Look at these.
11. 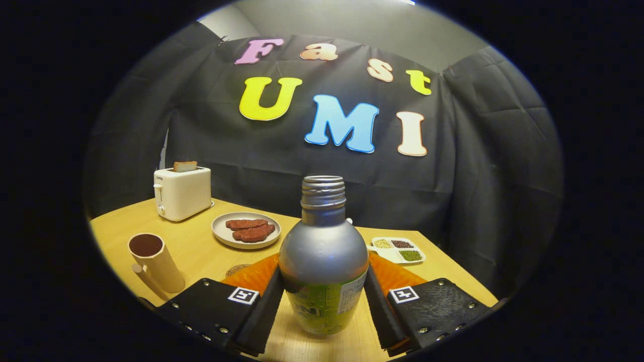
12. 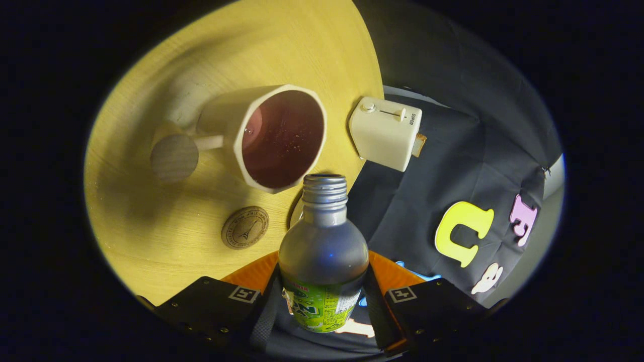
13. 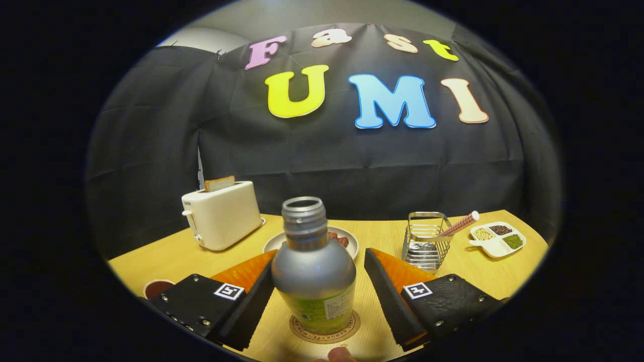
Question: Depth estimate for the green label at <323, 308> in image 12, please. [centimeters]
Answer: roughly 9.1 cm

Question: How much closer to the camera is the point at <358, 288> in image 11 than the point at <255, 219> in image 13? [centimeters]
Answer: 37.3 cm

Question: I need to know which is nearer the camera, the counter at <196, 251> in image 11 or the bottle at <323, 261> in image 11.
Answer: the bottle

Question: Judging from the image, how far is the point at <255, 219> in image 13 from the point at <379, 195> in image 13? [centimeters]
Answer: roughly 45.6 cm

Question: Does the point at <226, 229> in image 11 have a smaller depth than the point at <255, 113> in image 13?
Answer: yes

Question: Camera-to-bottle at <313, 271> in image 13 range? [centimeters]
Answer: roughly 9.3 cm

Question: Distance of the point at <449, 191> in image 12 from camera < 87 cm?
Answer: yes

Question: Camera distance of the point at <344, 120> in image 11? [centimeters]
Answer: roughly 73.5 cm

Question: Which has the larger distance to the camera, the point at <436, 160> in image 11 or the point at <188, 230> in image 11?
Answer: the point at <436, 160> in image 11

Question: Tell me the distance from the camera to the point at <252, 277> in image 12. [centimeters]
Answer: roughly 8.6 cm

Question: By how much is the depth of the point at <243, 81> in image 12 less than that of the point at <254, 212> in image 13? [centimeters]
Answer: 35.2 cm

